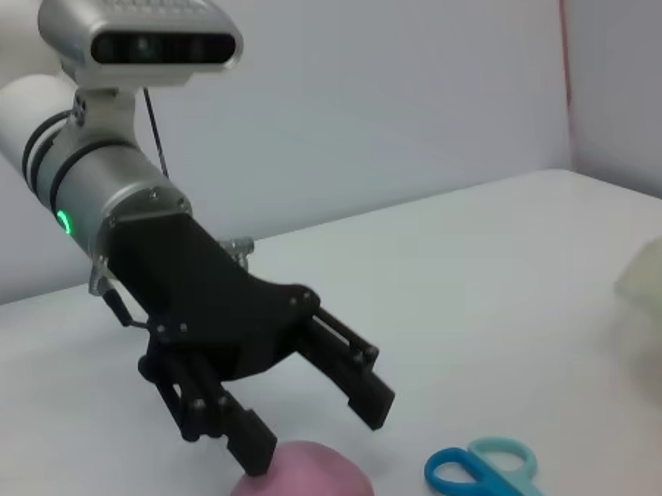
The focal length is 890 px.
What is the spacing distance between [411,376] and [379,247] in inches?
9.70

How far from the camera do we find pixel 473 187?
0.90 m

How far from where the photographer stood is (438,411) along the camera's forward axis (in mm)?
486

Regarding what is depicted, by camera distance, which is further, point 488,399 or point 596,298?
point 596,298

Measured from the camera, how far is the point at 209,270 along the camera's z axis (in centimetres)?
40.3

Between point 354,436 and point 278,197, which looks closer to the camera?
point 354,436

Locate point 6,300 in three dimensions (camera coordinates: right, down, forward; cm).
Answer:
(-29.4, 4.7, 79.6)

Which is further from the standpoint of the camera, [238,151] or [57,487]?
[238,151]

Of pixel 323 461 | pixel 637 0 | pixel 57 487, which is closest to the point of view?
pixel 323 461

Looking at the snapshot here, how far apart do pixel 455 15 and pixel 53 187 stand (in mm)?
513

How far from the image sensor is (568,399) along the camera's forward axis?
18.79 inches

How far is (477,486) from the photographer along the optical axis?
40.4cm

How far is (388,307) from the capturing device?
637 millimetres

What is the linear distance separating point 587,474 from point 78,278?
0.53 m

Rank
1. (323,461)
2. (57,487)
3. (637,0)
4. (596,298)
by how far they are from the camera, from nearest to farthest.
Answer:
1. (323,461)
2. (57,487)
3. (596,298)
4. (637,0)

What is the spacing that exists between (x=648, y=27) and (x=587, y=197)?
0.15m

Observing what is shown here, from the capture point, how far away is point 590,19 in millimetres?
828

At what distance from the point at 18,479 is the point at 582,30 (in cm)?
63.5

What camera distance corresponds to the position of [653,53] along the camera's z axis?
2.454 ft

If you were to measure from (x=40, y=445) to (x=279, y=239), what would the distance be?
360 millimetres

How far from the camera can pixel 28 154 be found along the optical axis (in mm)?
454

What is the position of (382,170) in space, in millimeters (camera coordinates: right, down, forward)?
(50, -75, 866)

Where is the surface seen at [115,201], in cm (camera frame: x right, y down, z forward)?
(-10.1, -2.2, 41.4)
